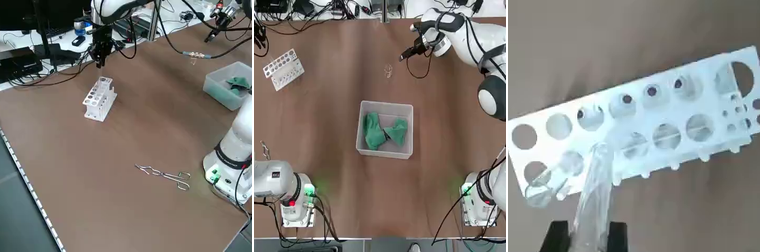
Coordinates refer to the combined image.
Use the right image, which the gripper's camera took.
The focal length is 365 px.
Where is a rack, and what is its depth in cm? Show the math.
Pixel: (634, 127)
Opposite edges: (626, 83), (652, 171)
Apparent size = √((652 − 626)² + (171 − 83)²) = 92 px
True size ≈ 8.0 cm
Distance = focal length × true size ÷ apparent size = 365 × 8.0 ÷ 92 = 31.7 cm
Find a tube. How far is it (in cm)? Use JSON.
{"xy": [592, 207], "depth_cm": 16.0}
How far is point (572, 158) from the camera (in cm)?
30.9
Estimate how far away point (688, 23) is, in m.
0.380
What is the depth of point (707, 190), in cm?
40.2
